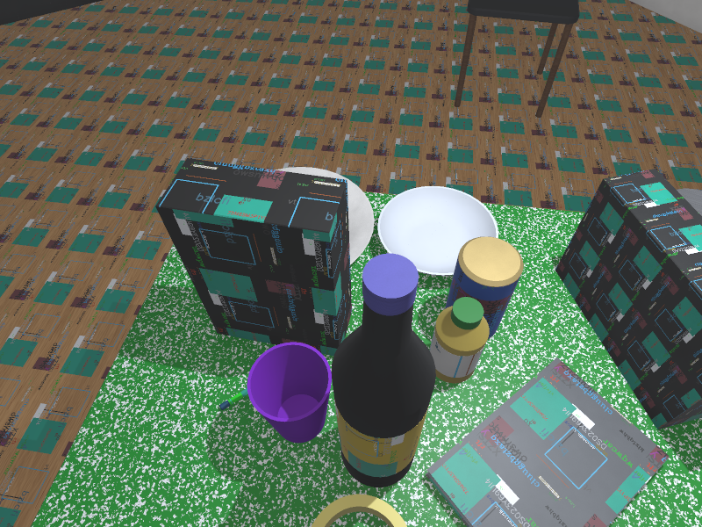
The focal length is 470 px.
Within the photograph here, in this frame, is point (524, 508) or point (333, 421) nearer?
point (524, 508)

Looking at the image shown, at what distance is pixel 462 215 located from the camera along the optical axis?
2.210 ft

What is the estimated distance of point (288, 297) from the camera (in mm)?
475

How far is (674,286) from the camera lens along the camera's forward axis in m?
0.436

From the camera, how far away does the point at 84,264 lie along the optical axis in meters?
1.732

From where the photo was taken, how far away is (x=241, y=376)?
1.785 feet

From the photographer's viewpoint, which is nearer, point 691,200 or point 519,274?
point 519,274

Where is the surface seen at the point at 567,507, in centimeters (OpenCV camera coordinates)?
(20.0, 22.5, 43.8)

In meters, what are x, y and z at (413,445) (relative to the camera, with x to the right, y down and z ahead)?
(0.053, 0.155, 0.402)

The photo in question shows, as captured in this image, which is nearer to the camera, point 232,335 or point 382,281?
point 382,281

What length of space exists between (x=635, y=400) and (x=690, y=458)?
0.069 meters

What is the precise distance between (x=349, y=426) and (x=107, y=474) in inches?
11.41

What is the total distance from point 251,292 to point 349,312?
0.138 meters

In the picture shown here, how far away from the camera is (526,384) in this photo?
512mm

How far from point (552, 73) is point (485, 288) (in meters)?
1.928

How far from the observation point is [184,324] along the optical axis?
0.588 m

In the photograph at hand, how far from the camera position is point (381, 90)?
93.78 inches
